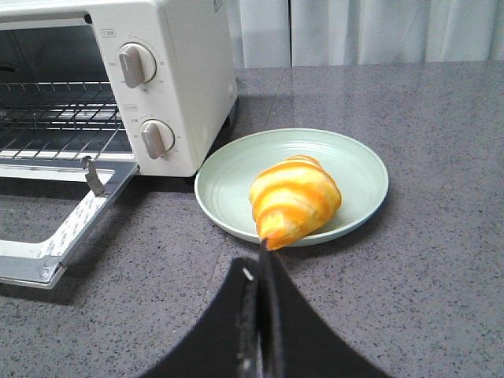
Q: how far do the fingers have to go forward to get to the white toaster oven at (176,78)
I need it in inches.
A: about 10.5 in
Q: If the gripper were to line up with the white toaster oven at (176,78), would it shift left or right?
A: left
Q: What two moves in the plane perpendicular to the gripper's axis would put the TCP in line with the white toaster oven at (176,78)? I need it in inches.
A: 2.8 in to the left, 1.3 in up
